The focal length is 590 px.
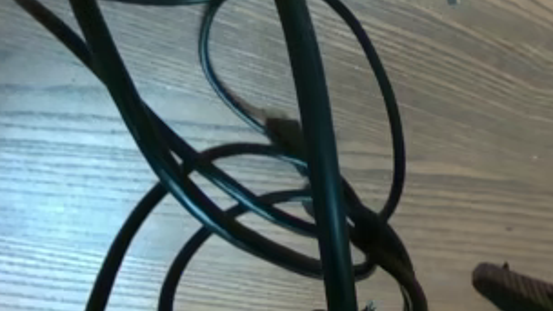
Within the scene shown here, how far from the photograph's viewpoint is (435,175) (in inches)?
16.12

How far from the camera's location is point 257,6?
1.099 feet

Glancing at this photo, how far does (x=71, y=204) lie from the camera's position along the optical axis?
382 mm

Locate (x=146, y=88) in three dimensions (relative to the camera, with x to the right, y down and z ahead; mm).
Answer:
(-73, -39, 351)

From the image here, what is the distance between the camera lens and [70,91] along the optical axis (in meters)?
0.347

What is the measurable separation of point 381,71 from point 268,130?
79 mm

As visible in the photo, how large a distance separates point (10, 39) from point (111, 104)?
0.061 meters

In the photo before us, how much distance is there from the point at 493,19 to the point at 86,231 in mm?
290

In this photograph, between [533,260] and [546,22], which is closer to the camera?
[546,22]

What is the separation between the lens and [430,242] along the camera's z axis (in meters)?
0.440

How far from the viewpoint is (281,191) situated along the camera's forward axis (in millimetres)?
393

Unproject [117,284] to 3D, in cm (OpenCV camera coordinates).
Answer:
(-10.5, 8.6, 41.8)

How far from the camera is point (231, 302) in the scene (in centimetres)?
44.0

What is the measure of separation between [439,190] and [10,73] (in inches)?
11.01

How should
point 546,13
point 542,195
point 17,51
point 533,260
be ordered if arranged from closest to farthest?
point 17,51 < point 546,13 < point 542,195 < point 533,260

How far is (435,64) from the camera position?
0.367 metres

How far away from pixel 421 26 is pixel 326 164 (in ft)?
0.954

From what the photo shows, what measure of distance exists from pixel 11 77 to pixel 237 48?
121mm

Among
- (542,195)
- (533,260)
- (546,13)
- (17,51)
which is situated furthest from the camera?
(533,260)

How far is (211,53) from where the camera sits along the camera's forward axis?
1.135ft

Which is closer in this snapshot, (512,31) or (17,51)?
(17,51)

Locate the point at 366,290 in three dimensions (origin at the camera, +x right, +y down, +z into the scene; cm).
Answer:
(7.0, 10.3, 45.0)

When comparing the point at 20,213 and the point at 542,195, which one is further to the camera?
the point at 542,195
